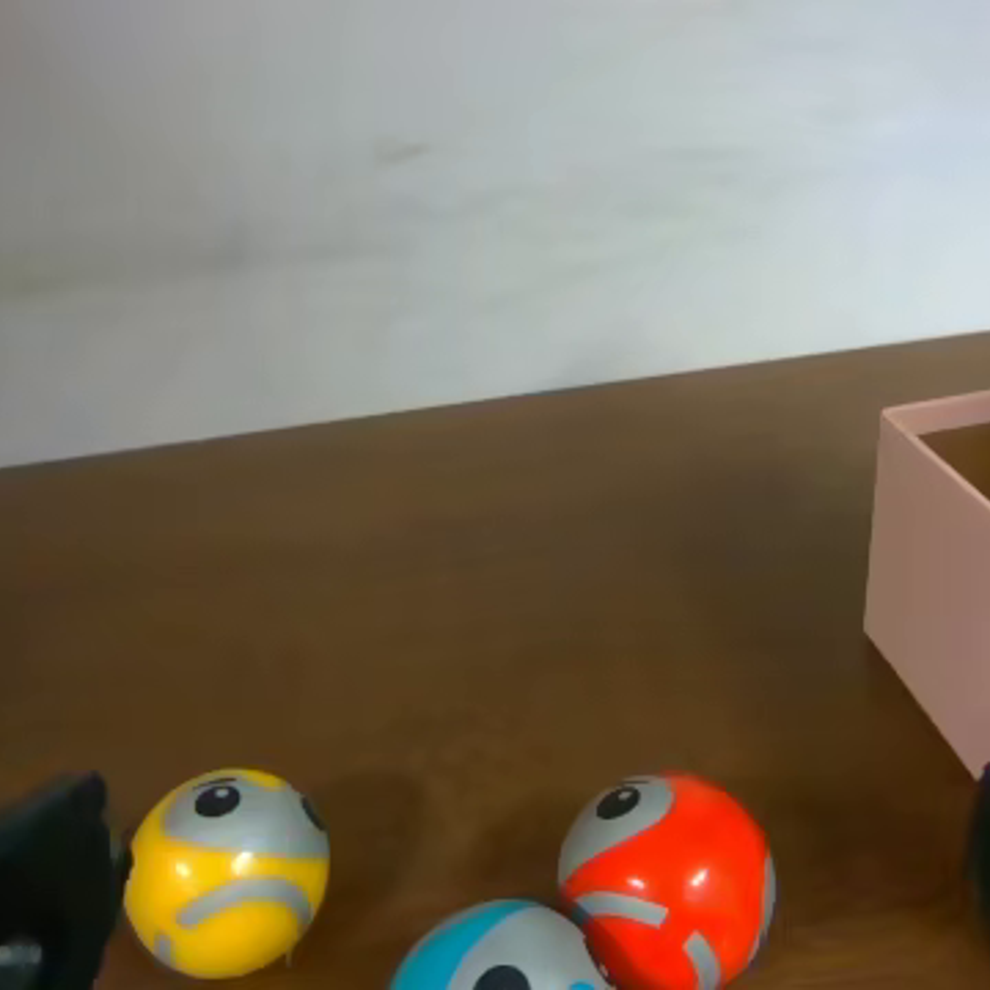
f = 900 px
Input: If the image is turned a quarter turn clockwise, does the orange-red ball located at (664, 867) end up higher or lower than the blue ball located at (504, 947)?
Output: lower
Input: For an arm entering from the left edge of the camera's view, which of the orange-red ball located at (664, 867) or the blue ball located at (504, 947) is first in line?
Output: the blue ball
